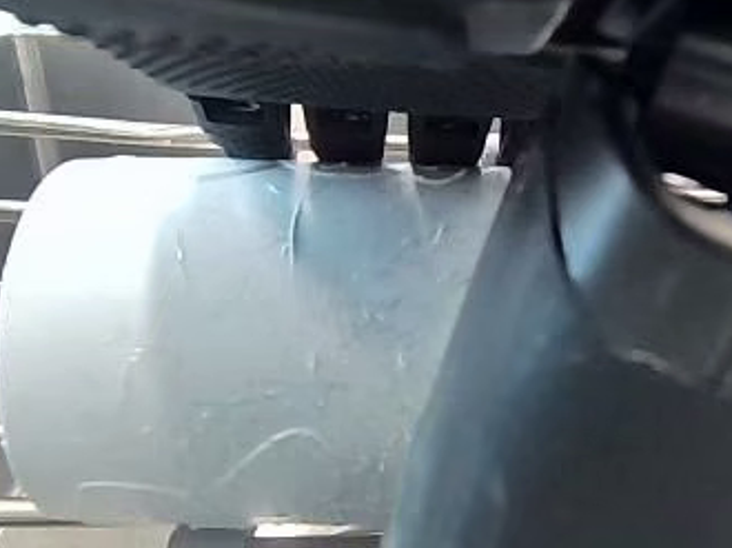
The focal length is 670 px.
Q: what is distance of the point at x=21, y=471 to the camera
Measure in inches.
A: The camera is 4.5 inches from the point at x=21, y=471.
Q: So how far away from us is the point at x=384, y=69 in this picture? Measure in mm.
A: It's roughly 78 millimetres from the lens.
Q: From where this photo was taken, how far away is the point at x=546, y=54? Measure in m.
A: Approximately 0.059 metres.
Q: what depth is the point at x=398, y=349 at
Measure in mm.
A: Roughly 100 millimetres.
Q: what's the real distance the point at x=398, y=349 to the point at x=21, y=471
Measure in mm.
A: It comes to 63 millimetres.
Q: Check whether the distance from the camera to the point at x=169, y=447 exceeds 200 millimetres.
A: No.
